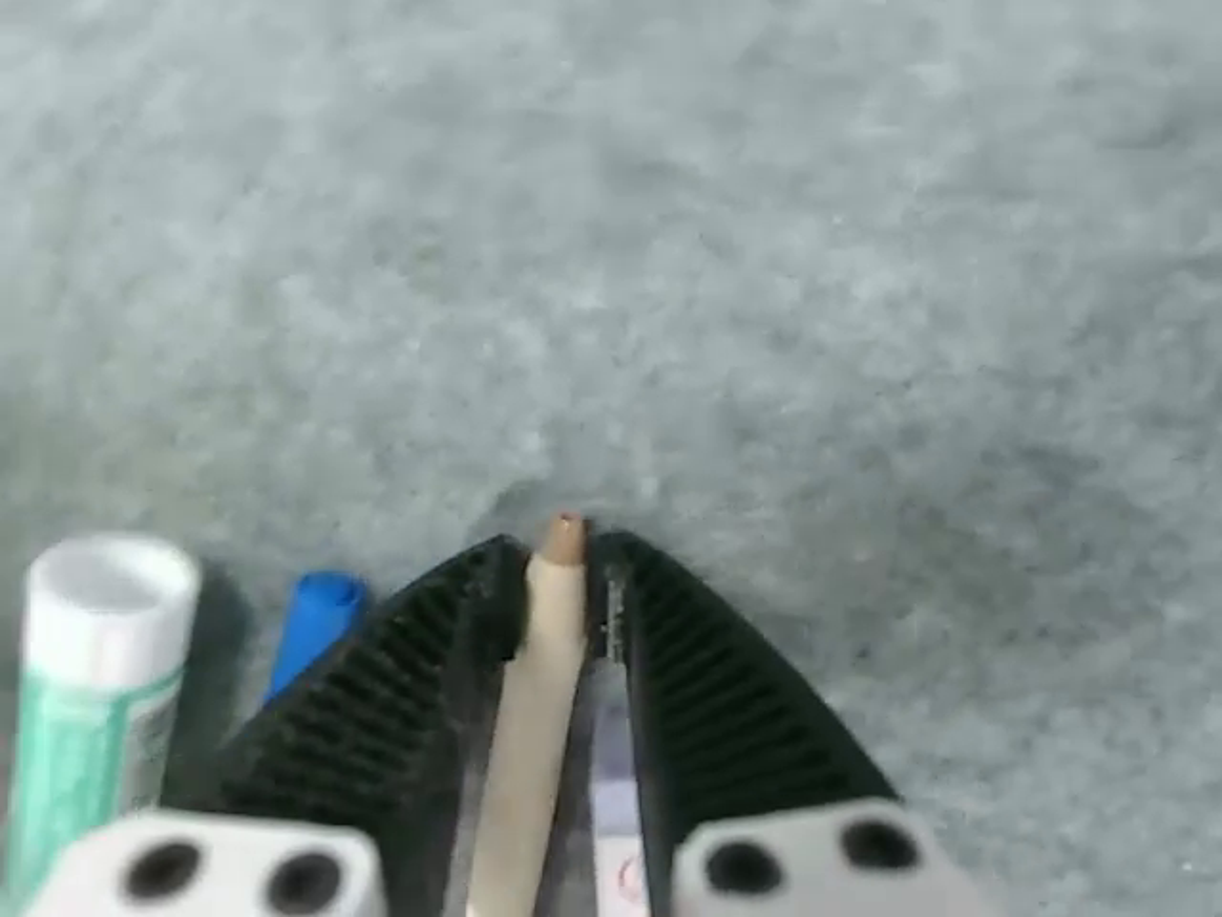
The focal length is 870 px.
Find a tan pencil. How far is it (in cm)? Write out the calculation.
Pixel: (545, 671)
Opposite edges: (496, 710), (569, 725)
Span in the image = sqrt((569 - 496)^2 + (725 - 710)^2) = 75 px
True span: about 1.0 cm
Distance from the camera = focal length * true span / span in the image = 870 * 1.0 / 75 = 11.6 cm
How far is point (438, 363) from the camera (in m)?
0.112
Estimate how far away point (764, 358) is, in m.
0.109
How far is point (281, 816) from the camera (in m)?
0.081
